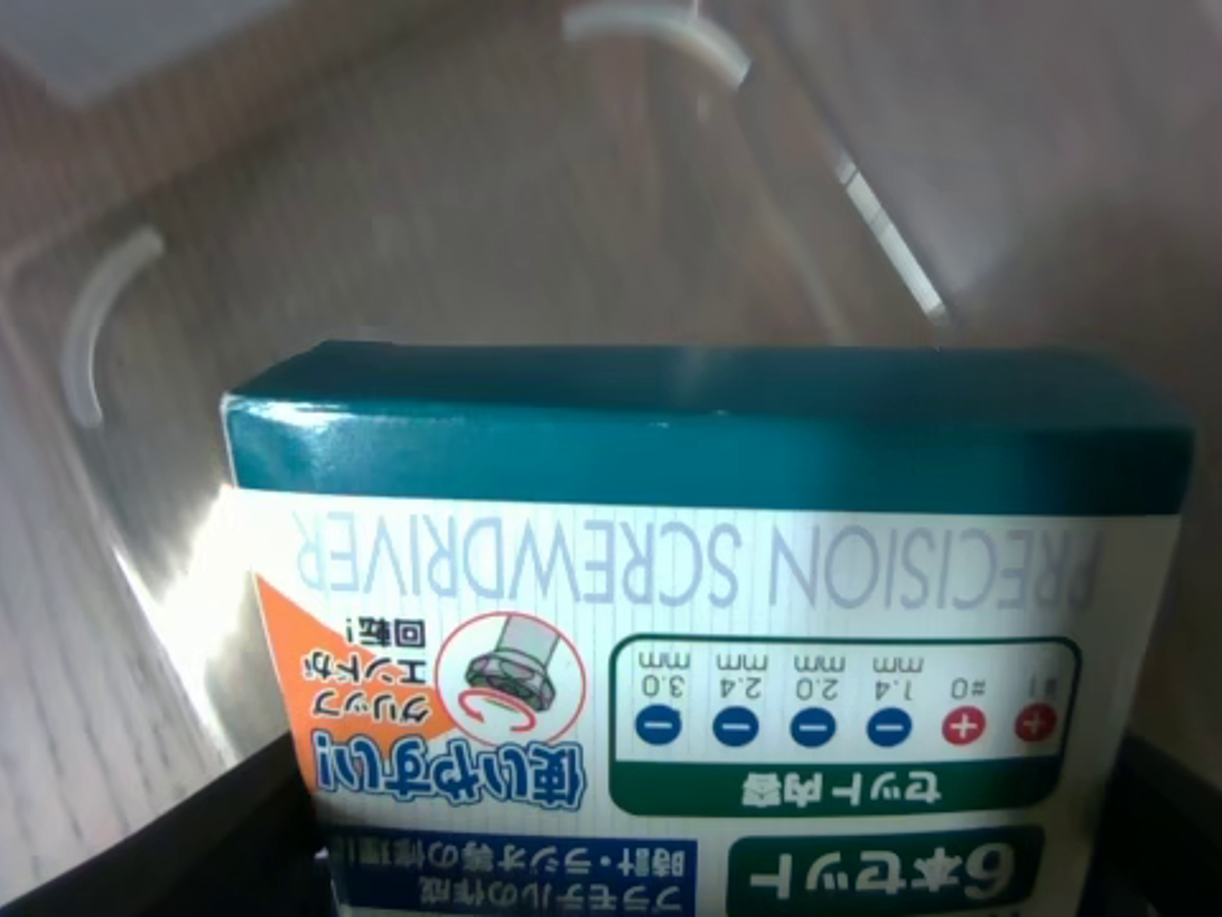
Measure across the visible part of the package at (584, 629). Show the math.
Actual size ~ 6.7 cm
Endpoints: (265, 628), (1146, 632)
Size in pixels = sqrt((1146 - 265)**2 + (632 - 628)**2) = 881 px
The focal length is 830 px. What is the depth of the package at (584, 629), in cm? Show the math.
Depth = focal length * actual size / size in pixels = 830 * 6.7 / 881 = 6.3 cm
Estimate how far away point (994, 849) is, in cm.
6.8
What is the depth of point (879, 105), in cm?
17.3
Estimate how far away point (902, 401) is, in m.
0.062
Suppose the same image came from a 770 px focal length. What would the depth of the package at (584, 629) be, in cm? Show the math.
Depth = focal length * actual size / size in pixels = 770 * 6.7 / 881 = 5.9 cm
